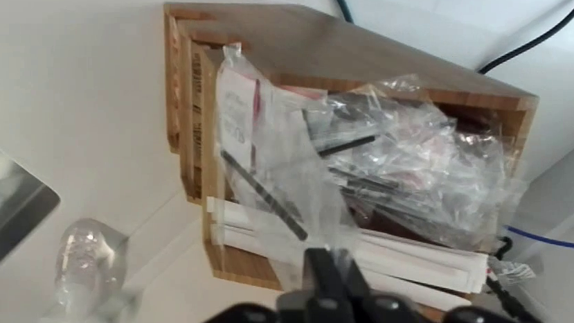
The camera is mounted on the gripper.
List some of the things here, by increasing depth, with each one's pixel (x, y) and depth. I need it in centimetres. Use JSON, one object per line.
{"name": "wooden box", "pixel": [290, 45], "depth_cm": 40.2}
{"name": "clear plastic bottle", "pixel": [84, 253], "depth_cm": 70.1}

